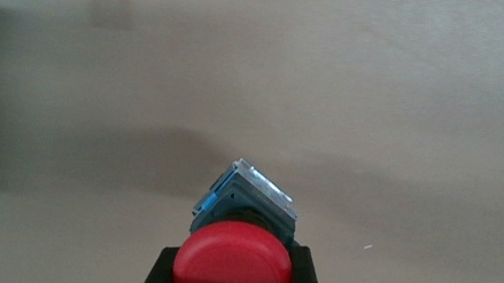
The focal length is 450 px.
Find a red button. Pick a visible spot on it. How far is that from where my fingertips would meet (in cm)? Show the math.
Where the fingertips would meet: pixel (236, 272), depth ≈ 16.4 cm
Red button: pixel (231, 266), depth ≈ 13.6 cm
Ahead = object depth − fingertip depth = 13.6 − 16.4 = -2.8 cm
Right of the fingertips ≈ 0.0 cm
Down from the fingertips ≈ -1.3 cm
Straight-line distance = √(ahead² + right² + down²) = √((-2.8)² + 0.0² + (-1.3)²) = 3.1 cm
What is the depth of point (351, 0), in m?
0.250
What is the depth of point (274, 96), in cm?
26.1
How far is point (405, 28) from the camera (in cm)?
25.3
